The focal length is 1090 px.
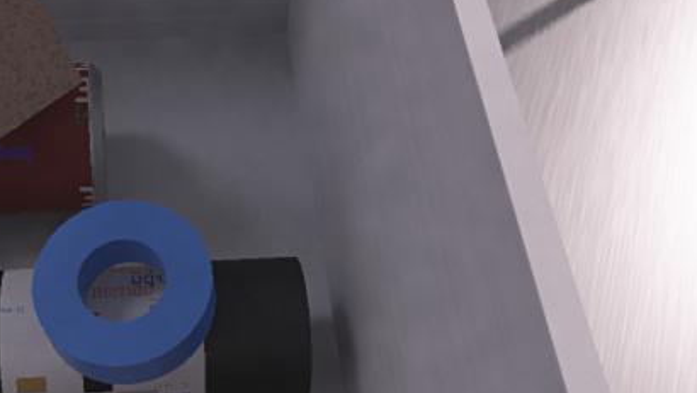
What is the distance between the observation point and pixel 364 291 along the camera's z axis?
0.41 metres

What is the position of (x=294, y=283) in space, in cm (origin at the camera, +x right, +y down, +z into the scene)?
(-2.0, 3.3, 41.4)

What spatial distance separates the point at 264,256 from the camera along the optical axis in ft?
1.61

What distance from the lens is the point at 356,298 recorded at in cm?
42.5

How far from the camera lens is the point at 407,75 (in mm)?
335

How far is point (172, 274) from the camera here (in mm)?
380

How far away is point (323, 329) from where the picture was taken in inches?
18.60

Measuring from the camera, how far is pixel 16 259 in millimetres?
471

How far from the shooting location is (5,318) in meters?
0.39

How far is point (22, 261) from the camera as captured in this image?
471mm

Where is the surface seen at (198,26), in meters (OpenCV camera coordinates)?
(-0.077, -0.088, 0.557)
